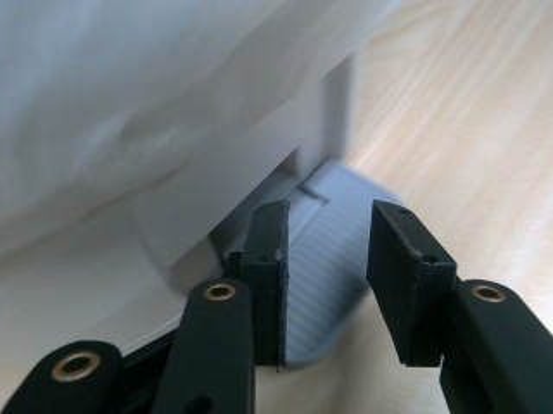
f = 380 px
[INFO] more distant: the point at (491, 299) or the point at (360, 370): The point at (360, 370).
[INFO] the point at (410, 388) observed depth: 10 cm.
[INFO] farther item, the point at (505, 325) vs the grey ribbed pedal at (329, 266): The grey ribbed pedal at (329, 266).
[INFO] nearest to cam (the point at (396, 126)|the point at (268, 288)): The point at (268, 288).
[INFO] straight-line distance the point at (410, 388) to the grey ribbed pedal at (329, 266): 4 cm.
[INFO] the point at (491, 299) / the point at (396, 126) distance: 12 cm.
